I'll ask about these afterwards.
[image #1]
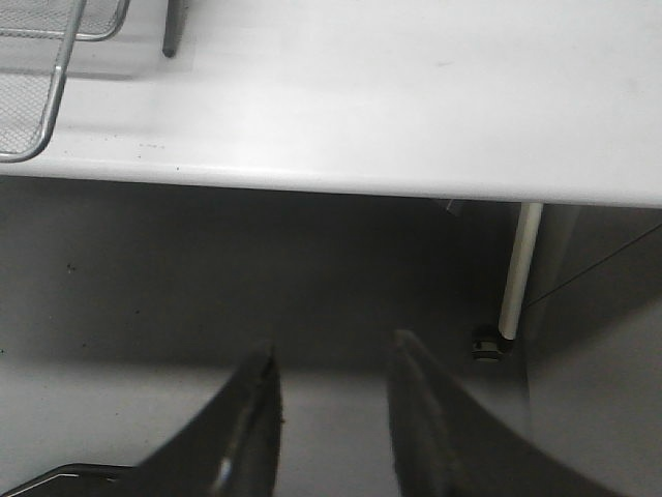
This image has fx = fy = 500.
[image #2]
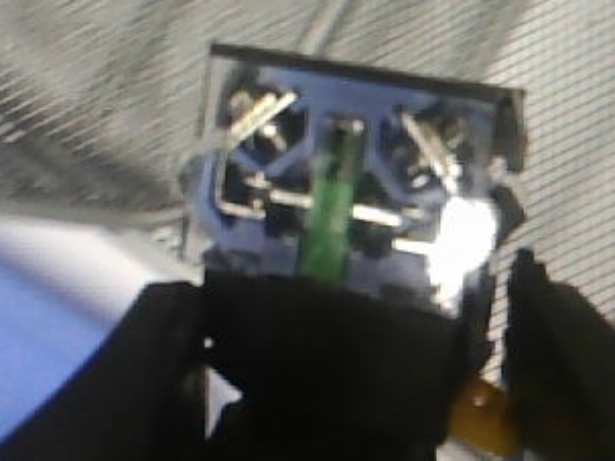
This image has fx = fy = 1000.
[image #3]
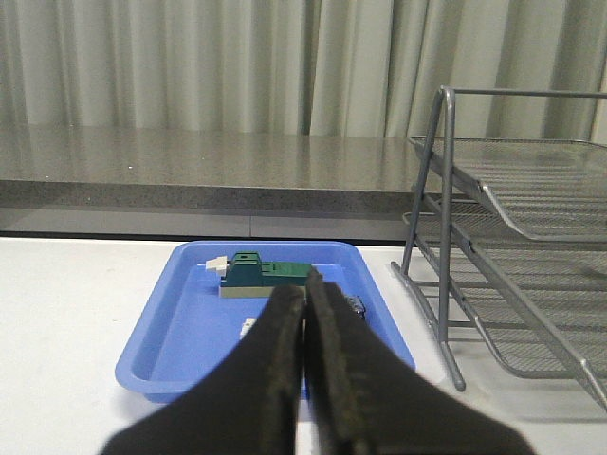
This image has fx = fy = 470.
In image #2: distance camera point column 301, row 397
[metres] roughly 0.112 meters
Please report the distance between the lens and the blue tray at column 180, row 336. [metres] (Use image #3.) roughly 0.485 meters
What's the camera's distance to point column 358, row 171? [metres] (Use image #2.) roughly 0.109 meters
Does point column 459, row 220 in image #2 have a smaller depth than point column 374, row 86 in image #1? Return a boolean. true
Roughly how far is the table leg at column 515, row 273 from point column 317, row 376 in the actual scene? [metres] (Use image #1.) roughly 0.465 meters
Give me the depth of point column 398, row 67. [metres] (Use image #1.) roughly 0.456 meters
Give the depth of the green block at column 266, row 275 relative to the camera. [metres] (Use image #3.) roughly 0.564 meters
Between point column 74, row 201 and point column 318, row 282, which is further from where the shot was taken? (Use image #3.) point column 74, row 201
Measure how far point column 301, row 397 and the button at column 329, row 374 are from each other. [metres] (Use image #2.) roughly 0.004 meters
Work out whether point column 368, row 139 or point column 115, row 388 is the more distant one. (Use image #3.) point column 368, row 139
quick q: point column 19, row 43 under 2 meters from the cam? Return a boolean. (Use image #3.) true
